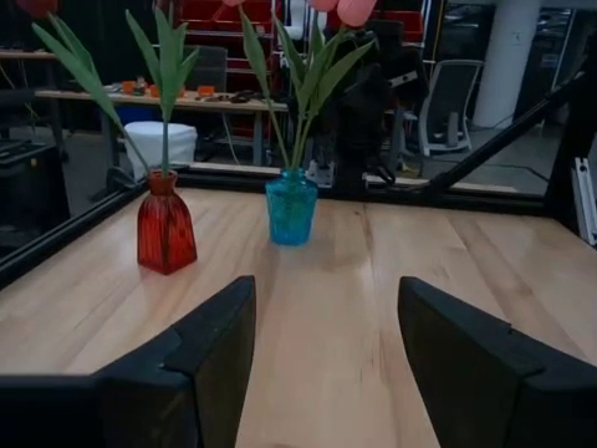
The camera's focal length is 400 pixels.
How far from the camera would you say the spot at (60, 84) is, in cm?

318.7 cm

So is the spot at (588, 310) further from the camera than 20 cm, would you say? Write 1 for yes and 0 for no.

1

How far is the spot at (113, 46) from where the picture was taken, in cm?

388.9 cm

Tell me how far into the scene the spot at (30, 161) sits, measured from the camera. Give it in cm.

207.5 cm

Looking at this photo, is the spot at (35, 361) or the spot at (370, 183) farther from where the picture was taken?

the spot at (370, 183)

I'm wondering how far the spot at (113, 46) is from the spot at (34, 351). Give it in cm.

430.0 cm

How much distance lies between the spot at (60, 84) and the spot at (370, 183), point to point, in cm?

333.1 cm

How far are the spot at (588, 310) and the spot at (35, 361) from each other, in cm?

54.2 cm

